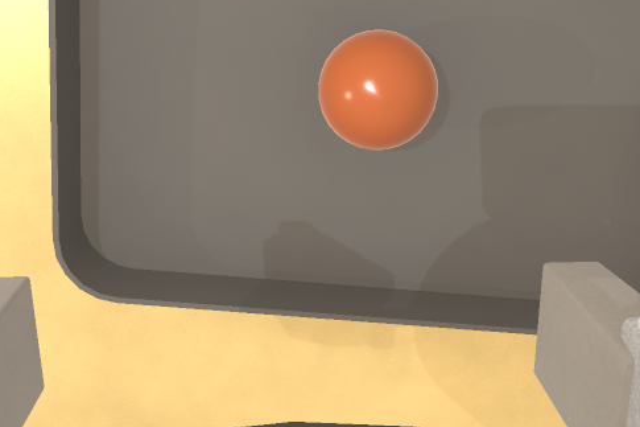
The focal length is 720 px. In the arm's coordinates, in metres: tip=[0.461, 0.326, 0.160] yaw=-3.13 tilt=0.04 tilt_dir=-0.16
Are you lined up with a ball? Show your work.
Ball: pixel (378, 90)
Spot straight below the gripper: (301, 135)
Offset right in the image ≈ 0.024 m
Offset up in the image ≈ 0.023 m
Image right, in the arm's axes = (cos(yaw), sin(yaw)) = (cos(-3.13), sin(-3.13)) = (-1.000, -0.012)
Image up, in the arm's axes = (-sin(yaw), cos(yaw)) = (0.012, -1.000)
Move = offset right × image right + offset up × image up = 0.024 × (-1.000, -0.012) + 0.023 × (0.012, -1.000) = (-0.024, -0.023) m
Goal = tip + move = (0.461, 0.326) + (-0.024, -0.023) = (0.437, 0.303) m
Length of the move = √((-0.024)² + (-0.023)²) = 0.033 m
Lined up (within 0.02 m)? 0.033 ≥ 0.02, so no
